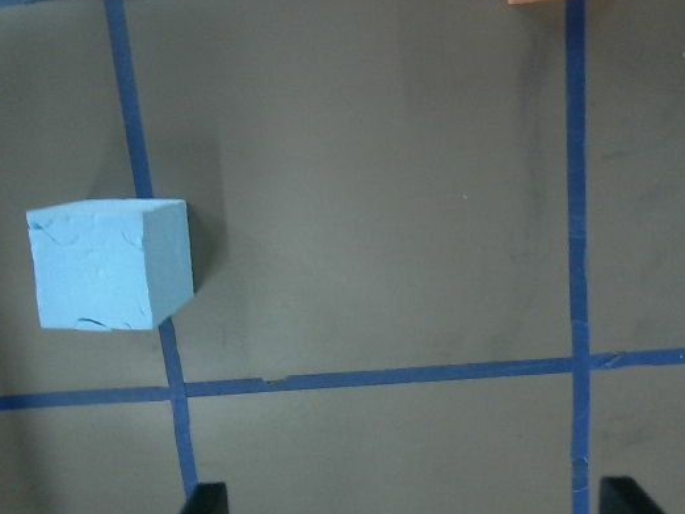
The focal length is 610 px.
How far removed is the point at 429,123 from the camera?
333 millimetres

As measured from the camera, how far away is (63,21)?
1.125 ft

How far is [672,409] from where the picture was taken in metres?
0.35

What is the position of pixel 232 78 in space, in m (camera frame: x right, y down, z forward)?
(-0.060, -0.098, 0.340)

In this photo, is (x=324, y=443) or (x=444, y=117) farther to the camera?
(x=324, y=443)

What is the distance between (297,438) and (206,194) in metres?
0.16

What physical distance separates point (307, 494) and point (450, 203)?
205mm

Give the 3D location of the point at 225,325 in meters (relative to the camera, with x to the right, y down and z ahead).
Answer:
(-0.071, 0.042, 0.370)

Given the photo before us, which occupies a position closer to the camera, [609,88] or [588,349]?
[609,88]

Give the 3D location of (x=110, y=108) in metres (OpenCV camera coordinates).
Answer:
(-0.130, -0.084, 0.350)

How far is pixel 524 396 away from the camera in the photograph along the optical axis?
0.36m

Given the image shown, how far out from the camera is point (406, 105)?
1.090 ft

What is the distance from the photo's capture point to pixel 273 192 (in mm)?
350

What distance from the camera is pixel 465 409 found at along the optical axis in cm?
36.5

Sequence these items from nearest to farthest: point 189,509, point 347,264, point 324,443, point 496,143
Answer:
point 189,509 → point 496,143 → point 347,264 → point 324,443

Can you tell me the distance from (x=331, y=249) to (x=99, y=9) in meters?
0.18

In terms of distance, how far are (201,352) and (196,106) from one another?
0.14 m

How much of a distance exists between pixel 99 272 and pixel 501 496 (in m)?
0.27

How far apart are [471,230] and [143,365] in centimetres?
21.6

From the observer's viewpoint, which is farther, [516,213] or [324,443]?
[324,443]

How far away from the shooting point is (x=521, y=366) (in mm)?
356

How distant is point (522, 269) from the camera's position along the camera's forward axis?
0.34m

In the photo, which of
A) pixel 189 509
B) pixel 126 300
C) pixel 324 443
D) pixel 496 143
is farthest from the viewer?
pixel 324 443
